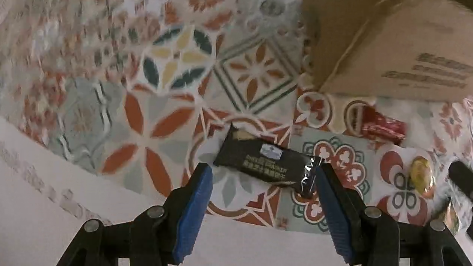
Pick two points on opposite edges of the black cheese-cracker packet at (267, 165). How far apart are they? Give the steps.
Physical size ~ 3.3 cm
Opposite edges: (262, 180), (275, 144)
Size in the image = sqrt((275 - 262)**2 + (180 - 144)**2) = 38 px
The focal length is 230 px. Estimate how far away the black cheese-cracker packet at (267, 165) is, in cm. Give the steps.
Distance from the camera = focal length * physical size / size in the image = 230 * 3.3 / 38 = 20.0 cm
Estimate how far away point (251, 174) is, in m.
0.19
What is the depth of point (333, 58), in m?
0.18
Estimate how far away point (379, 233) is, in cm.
6.2
